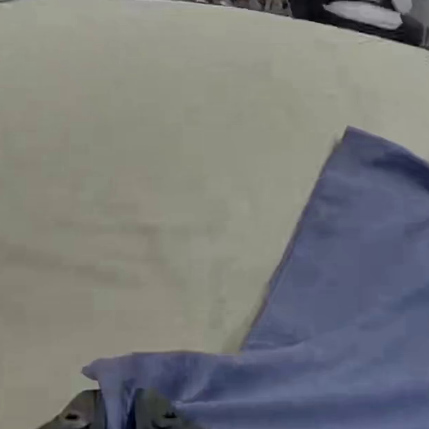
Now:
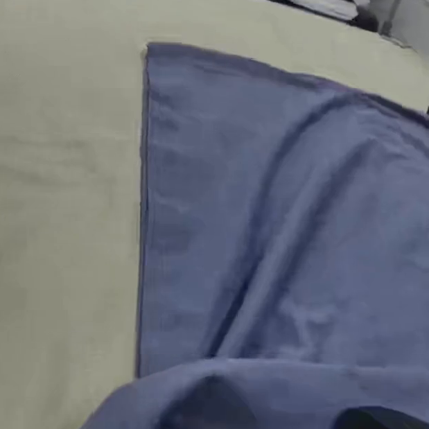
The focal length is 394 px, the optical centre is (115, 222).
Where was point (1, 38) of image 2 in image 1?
[55, 94]
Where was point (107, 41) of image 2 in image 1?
[164, 93]
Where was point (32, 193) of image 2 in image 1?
[107, 294]
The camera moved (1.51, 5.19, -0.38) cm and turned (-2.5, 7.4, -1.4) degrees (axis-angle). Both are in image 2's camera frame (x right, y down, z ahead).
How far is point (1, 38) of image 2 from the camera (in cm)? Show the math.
In image 1: (55, 94)
Lens distortion: too large to triangulate
Estimated depth ~ 45.0 cm
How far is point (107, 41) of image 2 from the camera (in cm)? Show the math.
In image 1: (164, 93)
Lens distortion: too large to triangulate
Estimated depth ~ 46.4 cm
